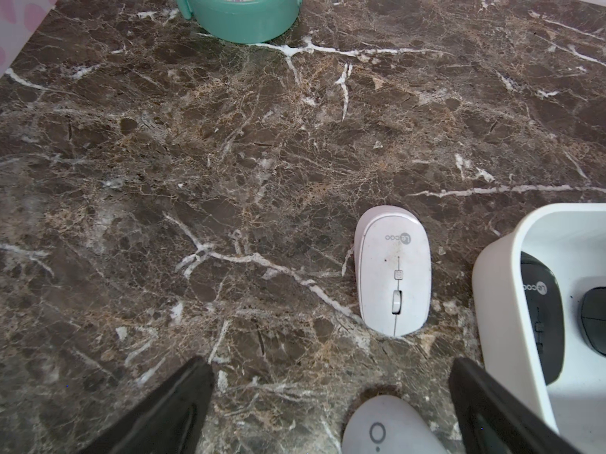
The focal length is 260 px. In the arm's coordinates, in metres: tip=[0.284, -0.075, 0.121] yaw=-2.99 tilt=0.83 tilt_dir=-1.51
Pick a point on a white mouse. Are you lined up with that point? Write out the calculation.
White mouse: at (393, 265)
Spot straight below the gripper: (316, 348)
Offset right in the image ≈ 0.055 m
Offset up in the image ≈ 0.053 m
Image right, in the arm's axes = (cos(yaw), sin(yaw)) = (cos(-2.99), sin(-2.99)) = (-0.989, -0.151)
Image up, in the arm's axes = (-sin(yaw), cos(yaw)) = (0.151, -0.989)
Move = offset right · image right + offset up · image up = 0.055 · (-0.989, -0.151) + 0.053 · (0.151, -0.989) = (-0.046, -0.061) m
Target = tip + move = (0.284, -0.075) + (-0.046, -0.061) = (0.238, -0.136) m
Distance to move = √((-0.046)² + (-0.061)²) = 0.076 m
Lined up (within 0.02 m)? 0.076 ≥ 0.02, so no
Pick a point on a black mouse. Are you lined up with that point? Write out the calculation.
Black mouse: at (539, 281)
Spot straight below the gripper: (316, 348)
Offset right in the image ≈ 0.164 m
Offset up in the image ≈ 0.044 m
Image right, in the arm's axes = (cos(yaw), sin(yaw)) = (cos(-2.99), sin(-2.99)) = (-0.989, -0.151)
Image up, in the arm's axes = (-sin(yaw), cos(yaw)) = (0.151, -0.989)
Move = offset right · image right + offset up · image up = 0.164 · (-0.989, -0.151) + 0.044 · (0.151, -0.989) = (-0.156, -0.068) m
Target = tip + move = (0.284, -0.075) + (-0.156, -0.068) = (0.128, -0.143) m
Distance to move = √((-0.156)² + (-0.068)²) = 0.170 m
Lined up (within 0.02 m)? 0.170 ≥ 0.02, so no
